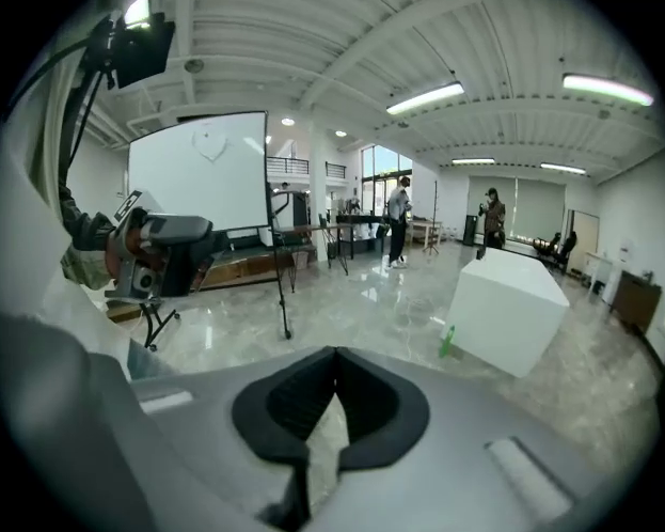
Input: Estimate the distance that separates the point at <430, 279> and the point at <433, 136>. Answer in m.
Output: 3.47 m
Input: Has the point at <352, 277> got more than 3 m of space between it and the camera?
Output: No
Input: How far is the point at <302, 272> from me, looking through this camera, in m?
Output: 2.41 m
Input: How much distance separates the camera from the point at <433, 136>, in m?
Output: 2.77 m
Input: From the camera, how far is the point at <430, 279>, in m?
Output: 2.05 m
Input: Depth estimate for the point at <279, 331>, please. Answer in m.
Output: 1.19 m
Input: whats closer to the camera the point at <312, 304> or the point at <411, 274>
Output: The point at <312, 304>
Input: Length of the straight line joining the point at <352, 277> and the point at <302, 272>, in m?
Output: 0.76 m
